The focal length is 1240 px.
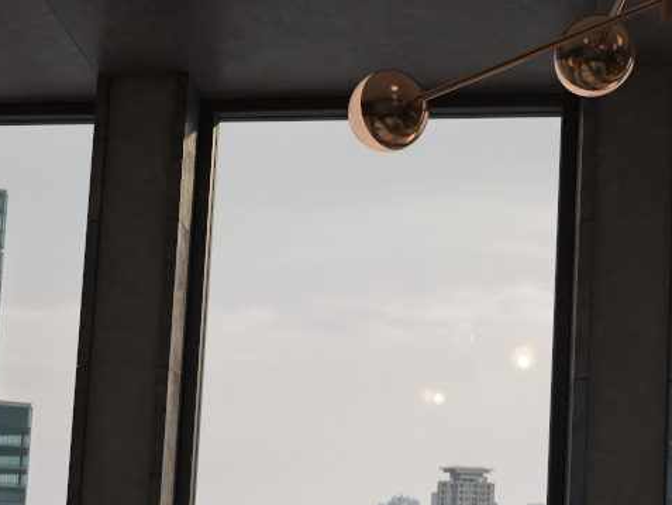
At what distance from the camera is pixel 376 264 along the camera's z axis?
204 inches

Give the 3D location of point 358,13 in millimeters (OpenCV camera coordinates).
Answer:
(70, -828, 4645)

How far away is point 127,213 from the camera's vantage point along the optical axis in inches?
199

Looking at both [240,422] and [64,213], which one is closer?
[240,422]

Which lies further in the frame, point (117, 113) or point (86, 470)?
point (117, 113)

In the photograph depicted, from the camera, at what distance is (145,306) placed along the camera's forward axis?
495 centimetres

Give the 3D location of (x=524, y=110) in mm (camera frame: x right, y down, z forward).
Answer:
(748, -550, 5278)

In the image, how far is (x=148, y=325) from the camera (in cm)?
492

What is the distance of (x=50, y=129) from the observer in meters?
5.49

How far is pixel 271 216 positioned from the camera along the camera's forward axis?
5276mm

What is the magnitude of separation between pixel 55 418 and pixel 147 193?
101 centimetres

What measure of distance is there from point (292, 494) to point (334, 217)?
3.77ft

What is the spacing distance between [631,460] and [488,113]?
1.55 m

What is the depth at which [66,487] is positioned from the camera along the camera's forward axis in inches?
199

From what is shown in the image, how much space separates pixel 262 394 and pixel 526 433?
3.48ft

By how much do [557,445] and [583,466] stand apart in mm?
289

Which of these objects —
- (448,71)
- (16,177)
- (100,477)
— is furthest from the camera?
(16,177)

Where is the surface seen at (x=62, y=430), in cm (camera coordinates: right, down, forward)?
(-114, 73, 512)

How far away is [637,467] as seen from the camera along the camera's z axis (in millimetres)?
4584

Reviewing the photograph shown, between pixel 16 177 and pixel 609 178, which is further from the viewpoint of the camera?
pixel 16 177

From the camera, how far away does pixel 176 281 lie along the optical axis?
16.3 ft

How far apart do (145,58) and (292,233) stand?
907 mm

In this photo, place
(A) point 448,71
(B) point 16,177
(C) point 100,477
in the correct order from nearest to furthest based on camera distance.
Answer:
(C) point 100,477
(A) point 448,71
(B) point 16,177
